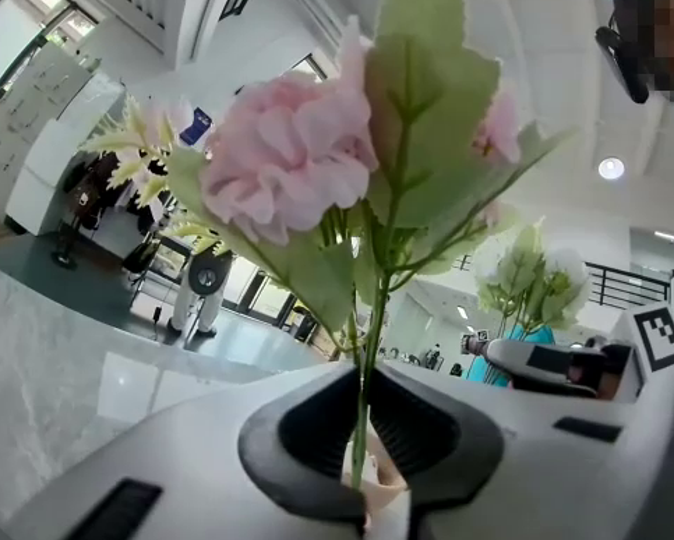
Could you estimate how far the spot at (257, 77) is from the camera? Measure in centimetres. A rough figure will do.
236 cm
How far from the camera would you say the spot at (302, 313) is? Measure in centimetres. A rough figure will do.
418 cm
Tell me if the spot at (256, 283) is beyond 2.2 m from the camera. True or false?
true
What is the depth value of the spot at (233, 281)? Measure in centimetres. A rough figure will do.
329 cm
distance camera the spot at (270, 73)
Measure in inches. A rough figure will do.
96 in
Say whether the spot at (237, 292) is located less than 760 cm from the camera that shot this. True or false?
true
